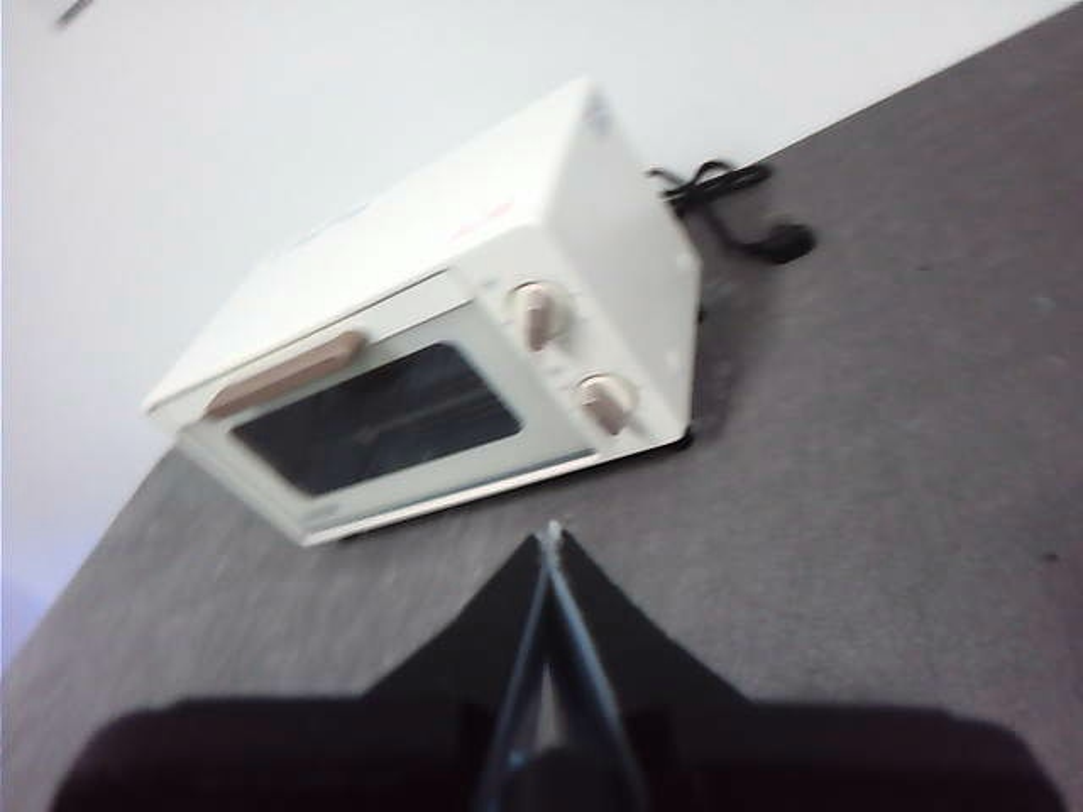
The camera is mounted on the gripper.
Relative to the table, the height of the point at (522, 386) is 0.11 metres.
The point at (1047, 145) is 0.00 metres above the table.
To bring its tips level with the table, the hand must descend 0.25 metres.
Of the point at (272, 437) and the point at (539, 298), the point at (539, 298) is higher.
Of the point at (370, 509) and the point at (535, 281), the point at (535, 281) is higher.
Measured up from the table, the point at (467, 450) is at 0.07 metres.
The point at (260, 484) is 0.10 metres above the table.
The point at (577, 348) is 0.12 metres above the table.
